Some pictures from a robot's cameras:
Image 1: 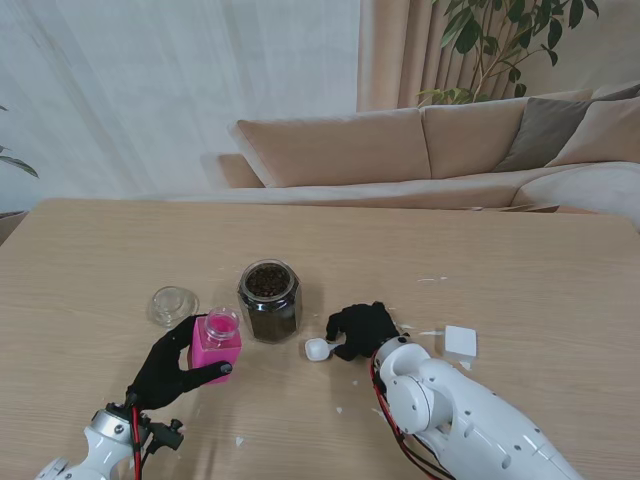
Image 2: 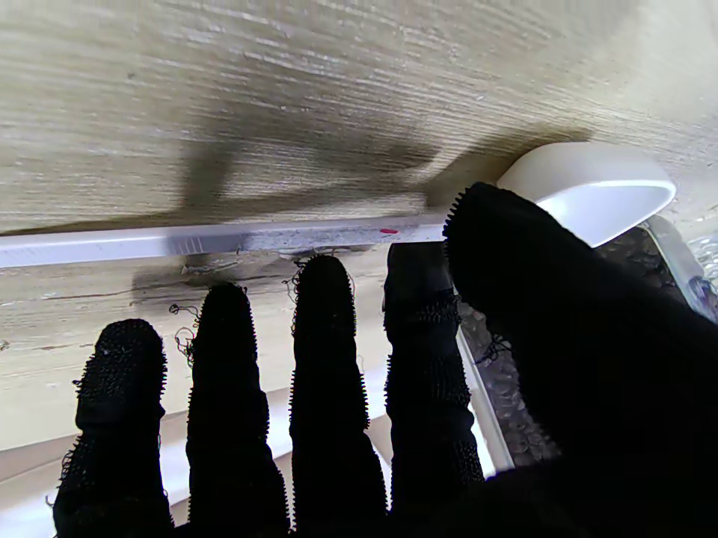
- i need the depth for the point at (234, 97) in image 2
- 2.6 inches
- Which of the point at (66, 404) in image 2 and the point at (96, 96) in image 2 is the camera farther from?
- the point at (66, 404) in image 2
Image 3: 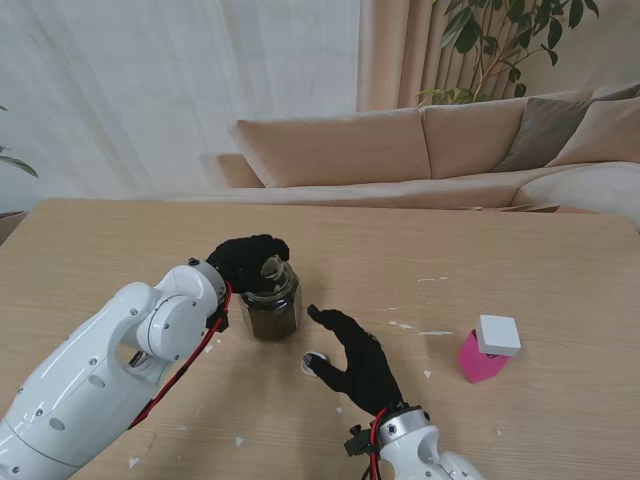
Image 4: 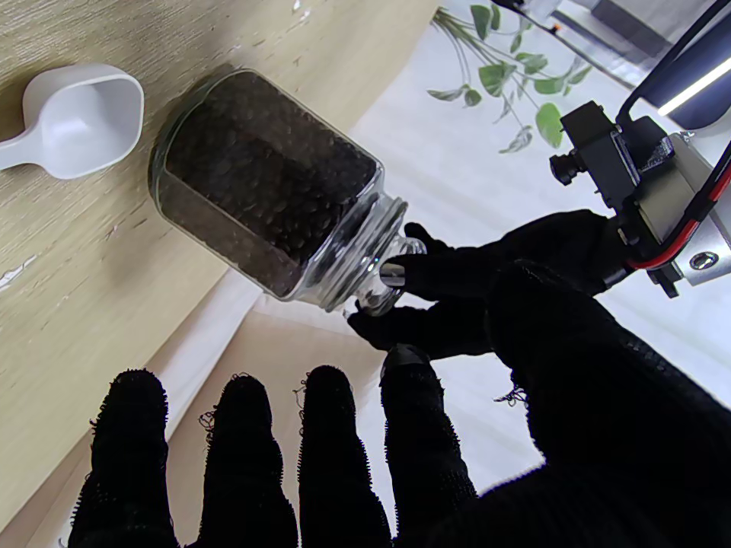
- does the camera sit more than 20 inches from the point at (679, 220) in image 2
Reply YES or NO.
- NO
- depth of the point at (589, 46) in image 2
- 3.3 inches
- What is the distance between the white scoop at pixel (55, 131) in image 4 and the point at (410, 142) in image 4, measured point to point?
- 30.2 inches
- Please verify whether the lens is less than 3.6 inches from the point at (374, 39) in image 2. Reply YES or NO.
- YES
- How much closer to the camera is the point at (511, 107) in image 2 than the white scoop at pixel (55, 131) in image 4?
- 2.0 inches
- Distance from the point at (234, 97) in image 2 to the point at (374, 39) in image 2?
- 1.0 inches
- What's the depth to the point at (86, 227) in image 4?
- 8.9 inches
